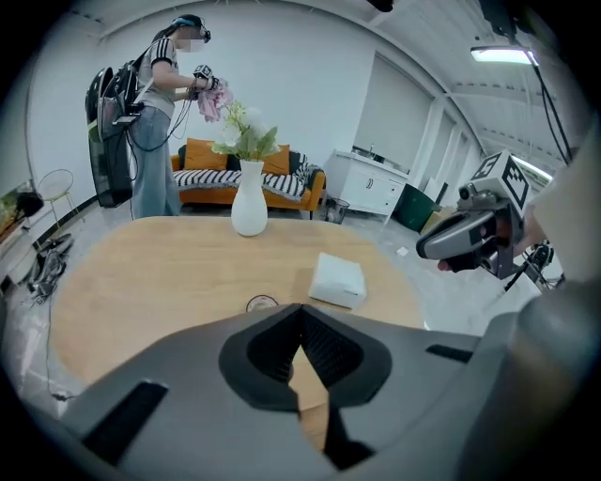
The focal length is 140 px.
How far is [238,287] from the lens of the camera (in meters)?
0.254

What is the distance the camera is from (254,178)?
1.050ft

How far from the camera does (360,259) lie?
0.404 metres

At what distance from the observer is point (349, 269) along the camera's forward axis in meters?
0.281

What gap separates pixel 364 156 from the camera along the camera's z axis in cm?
195.1

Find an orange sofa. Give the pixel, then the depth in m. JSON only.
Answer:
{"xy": [208, 196], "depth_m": 1.101}

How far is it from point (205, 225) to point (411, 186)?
2668mm

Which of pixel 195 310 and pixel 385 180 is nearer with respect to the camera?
pixel 195 310

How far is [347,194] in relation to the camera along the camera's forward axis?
1.600m

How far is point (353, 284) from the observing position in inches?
9.85

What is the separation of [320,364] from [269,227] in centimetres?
40.8

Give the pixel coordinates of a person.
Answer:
[160,121]

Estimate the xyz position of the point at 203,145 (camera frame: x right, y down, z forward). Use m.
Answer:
(-1.033, -0.996, 1.184)

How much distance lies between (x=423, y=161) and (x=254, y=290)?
343.6cm

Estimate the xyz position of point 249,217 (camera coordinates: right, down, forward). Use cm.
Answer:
(-13.1, -5.3, 35.3)

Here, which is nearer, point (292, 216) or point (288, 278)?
point (288, 278)

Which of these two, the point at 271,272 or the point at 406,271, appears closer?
the point at 271,272

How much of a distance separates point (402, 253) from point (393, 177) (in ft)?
3.265

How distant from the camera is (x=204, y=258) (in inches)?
11.42
